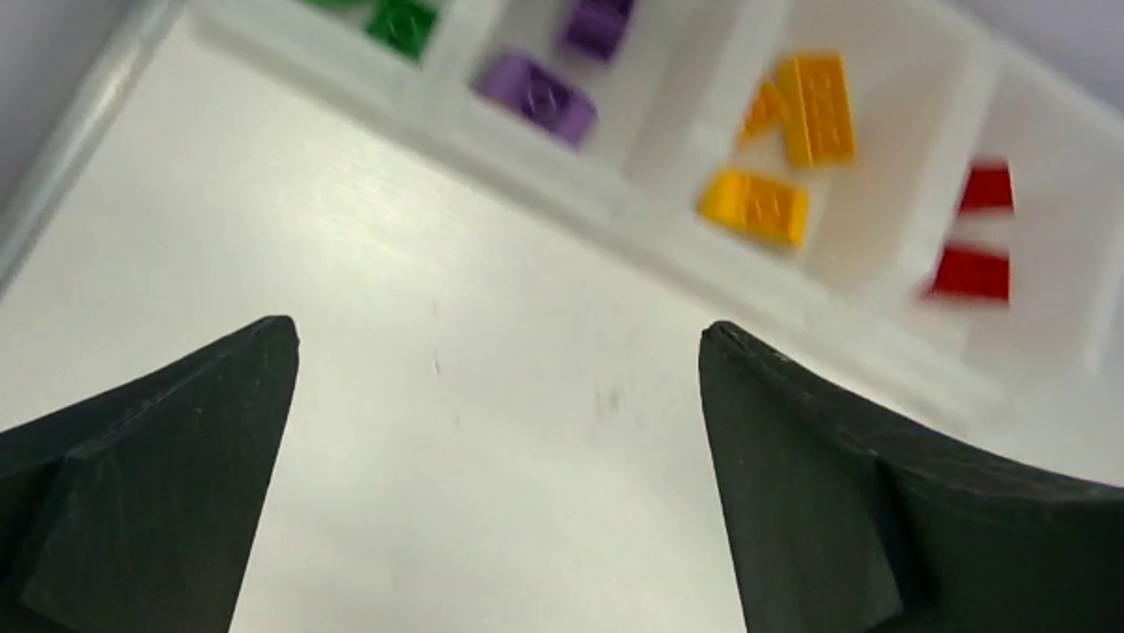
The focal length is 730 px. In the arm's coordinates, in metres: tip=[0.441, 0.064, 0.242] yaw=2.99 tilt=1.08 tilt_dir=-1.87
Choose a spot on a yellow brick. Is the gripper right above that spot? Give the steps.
Yellow brick: pixel (811, 81)
Where the gripper would land: (389, 364)
Offset right in the image ≈ 0.229 m
Offset up in the image ≈ 0.161 m
Image right, in the arm's axes = (cos(yaw), sin(yaw)) = (cos(2.99), sin(2.99)) = (-0.989, 0.151)
Image up, in the arm's axes = (-sin(yaw), cos(yaw)) = (-0.151, -0.989)
Move = offset right * image right + offset up * image up = 0.229 * (-0.989, 0.151) + 0.161 * (-0.151, -0.989) = (-0.251, -0.125) m
Goal = tip + move = (0.441, 0.064) + (-0.251, -0.125) = (0.190, -0.061) m
Length of the move = sqrt((-0.251)^2 + (-0.125)^2) = 0.280 m
Lined up (within 0.02 m)? 0.280 >= 0.02, so no
